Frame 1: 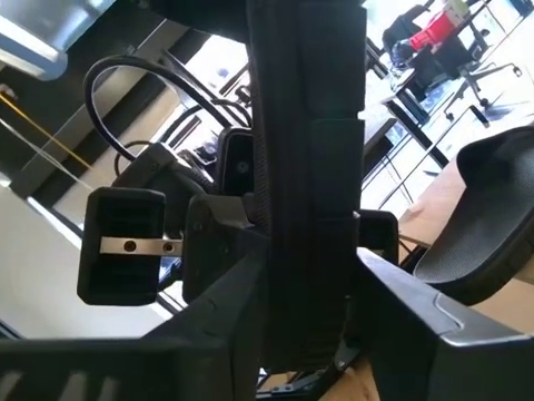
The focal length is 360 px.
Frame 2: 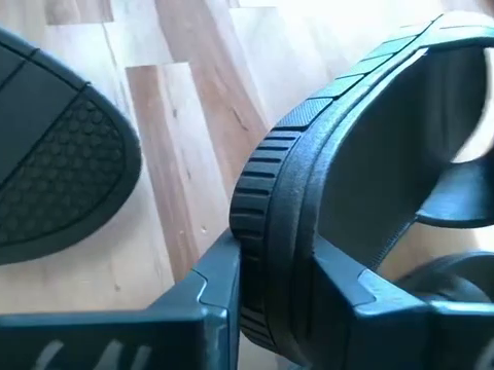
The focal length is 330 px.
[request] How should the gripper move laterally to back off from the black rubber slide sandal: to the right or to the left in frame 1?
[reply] left
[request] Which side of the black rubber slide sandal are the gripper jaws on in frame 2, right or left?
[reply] right
